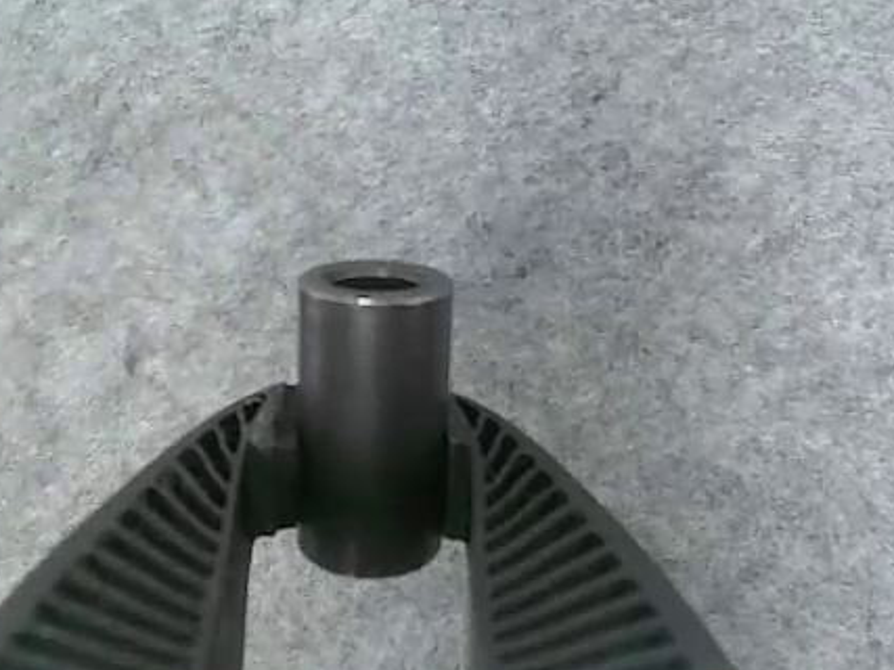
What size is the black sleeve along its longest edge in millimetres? 43 mm
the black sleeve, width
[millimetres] 19 mm
